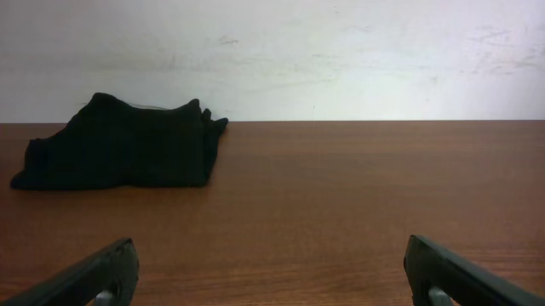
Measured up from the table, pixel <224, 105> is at 0.037 m.
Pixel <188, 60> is 0.132 m above the table.
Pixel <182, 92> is 0.065 m above the table.
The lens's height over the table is 0.252 m.
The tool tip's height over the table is 0.175 m.
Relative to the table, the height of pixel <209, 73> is 0.106 m.
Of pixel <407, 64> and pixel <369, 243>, pixel <407, 64> is higher.
